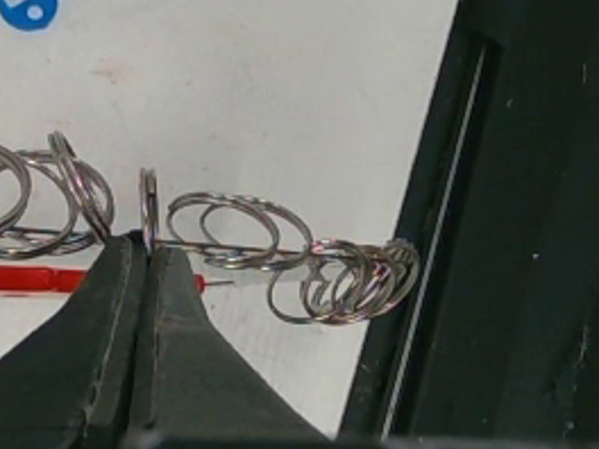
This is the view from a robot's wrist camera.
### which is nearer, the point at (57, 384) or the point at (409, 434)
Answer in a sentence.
For the point at (57, 384) versus the point at (409, 434), closer to the camera is the point at (57, 384).

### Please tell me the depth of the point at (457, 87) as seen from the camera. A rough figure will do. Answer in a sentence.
The estimated depth of the point at (457, 87) from the camera is 38 cm.

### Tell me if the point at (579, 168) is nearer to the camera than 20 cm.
No.

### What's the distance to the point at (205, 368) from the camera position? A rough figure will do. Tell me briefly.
The point at (205, 368) is at a depth of 9 cm.

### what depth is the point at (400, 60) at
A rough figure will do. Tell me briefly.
The depth of the point at (400, 60) is 37 cm.

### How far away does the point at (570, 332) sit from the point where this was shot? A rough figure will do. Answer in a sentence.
Looking through the camera, the point at (570, 332) is about 37 cm away.

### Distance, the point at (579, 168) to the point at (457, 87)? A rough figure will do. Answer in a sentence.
distance from the point at (579, 168) to the point at (457, 87) is roughly 6 cm

